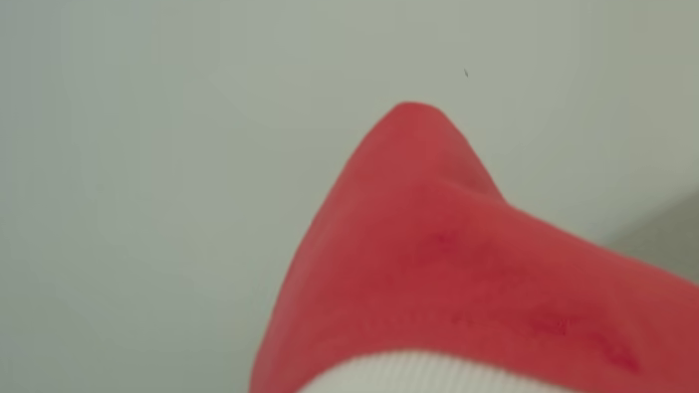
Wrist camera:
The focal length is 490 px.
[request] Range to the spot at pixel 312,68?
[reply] That's 447 millimetres.
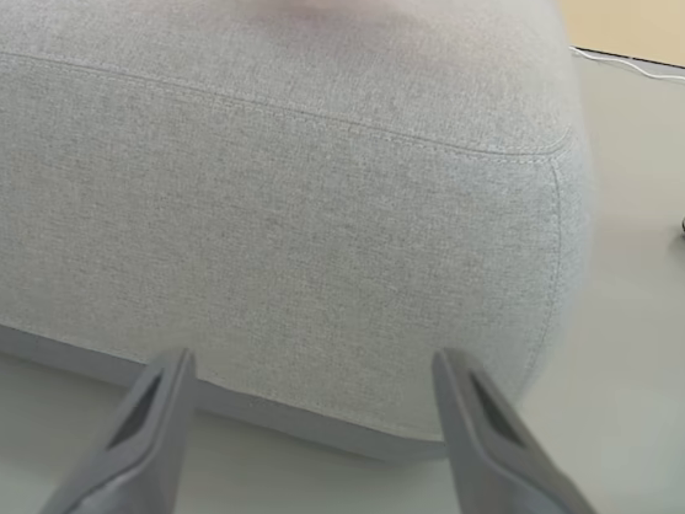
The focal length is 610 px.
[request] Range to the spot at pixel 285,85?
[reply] That's 364 millimetres.
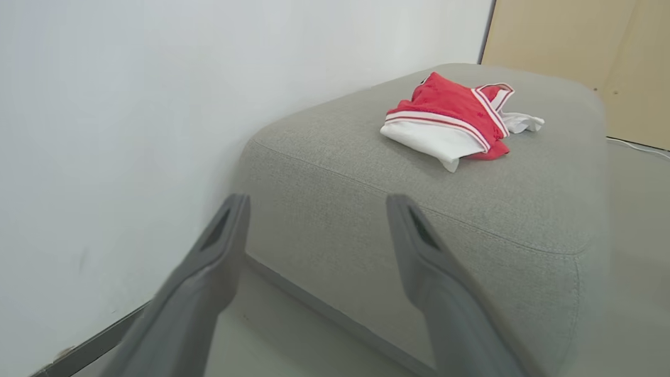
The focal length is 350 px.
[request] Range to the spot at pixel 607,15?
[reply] That's 1612 millimetres.
